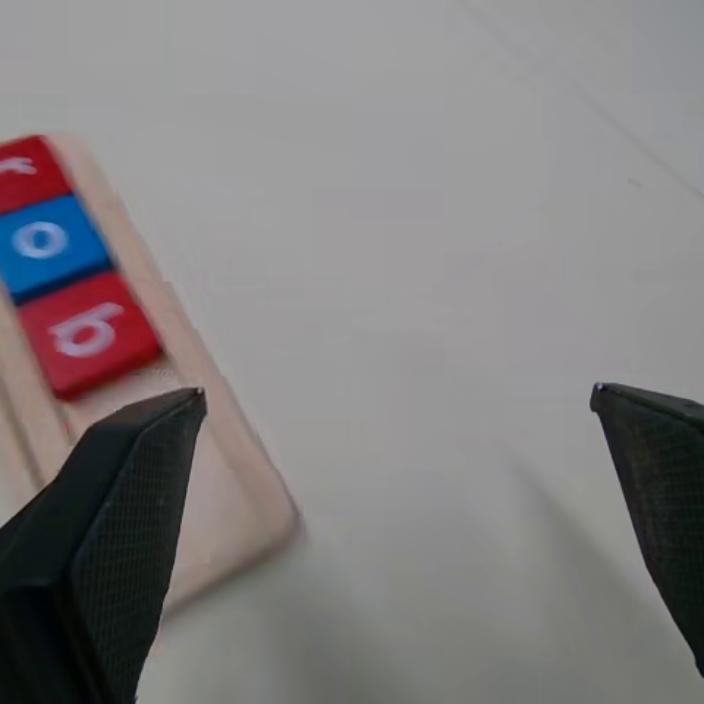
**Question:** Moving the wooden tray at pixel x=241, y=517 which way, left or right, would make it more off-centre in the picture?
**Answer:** Left.

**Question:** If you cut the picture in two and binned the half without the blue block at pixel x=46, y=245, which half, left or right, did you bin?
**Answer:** Right.

